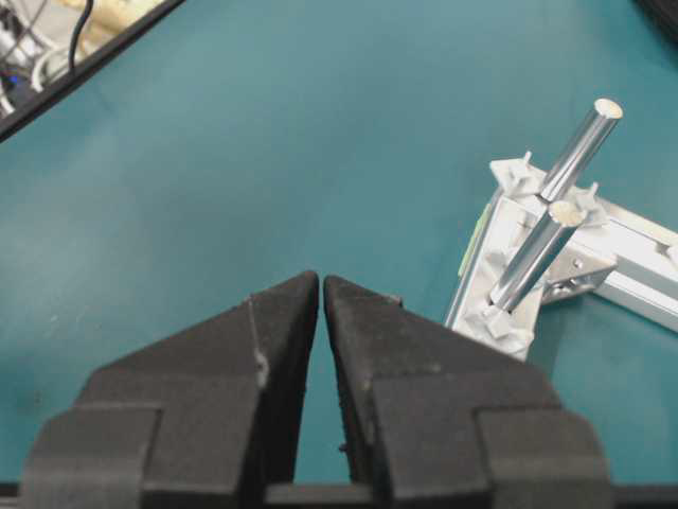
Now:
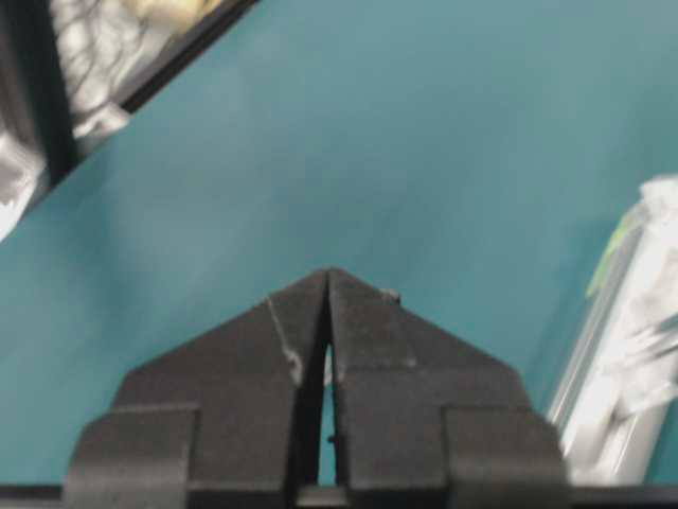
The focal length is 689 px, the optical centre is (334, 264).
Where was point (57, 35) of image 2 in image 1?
out of view
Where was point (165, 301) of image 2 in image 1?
[33, 308]
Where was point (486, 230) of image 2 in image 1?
[353, 227]
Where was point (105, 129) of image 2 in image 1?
out of view
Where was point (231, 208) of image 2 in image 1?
[100, 222]
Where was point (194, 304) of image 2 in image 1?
[62, 308]
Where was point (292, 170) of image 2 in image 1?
[161, 187]
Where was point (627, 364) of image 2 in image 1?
[490, 315]
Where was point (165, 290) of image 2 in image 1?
[33, 298]
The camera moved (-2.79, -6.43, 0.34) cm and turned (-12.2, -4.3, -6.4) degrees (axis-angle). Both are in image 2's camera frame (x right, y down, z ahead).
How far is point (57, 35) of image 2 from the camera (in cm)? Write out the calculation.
In image 1: out of view, so can't triangulate
Depth ≈ 23.8 cm
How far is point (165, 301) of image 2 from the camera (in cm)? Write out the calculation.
In image 1: (33, 308)
Lens distortion: small
With the camera's turn undone = (33, 308) rotated by (12.2, 4.3, 6.4) degrees = (94, 131)
Parallax in y = 131 - 301 = -170 px
Pixels from centre = 131 - 264 = -133 px
Depth = (focal length * move down - pixels from centre * move ahead) / parallax = (689 * (-6.43) - (-133) * 0.34) / (-170) = (-4430.27 - (-45.22)) / (-170) = -4385.05 / (-170) = 25.8 cm
